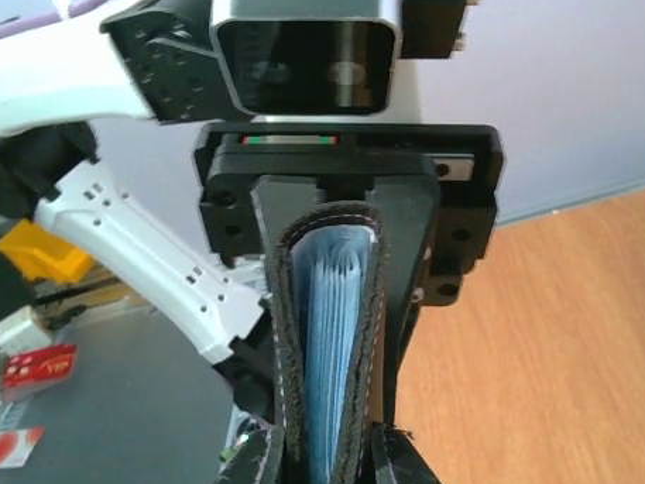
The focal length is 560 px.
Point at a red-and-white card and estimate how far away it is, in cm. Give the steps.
Pixel: (31, 371)
Edges: (2, 382), (75, 358)
Size in pixels = √((75 - 2)² + (382 - 358)²) = 77 px
Physical size ≈ 11.0 cm
Distance from the camera = focal length × physical size / size in pixels = 560 × 11.0 / 77 = 80.0 cm
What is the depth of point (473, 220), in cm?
19.3
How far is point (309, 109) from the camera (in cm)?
16.1
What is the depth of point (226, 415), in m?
0.623
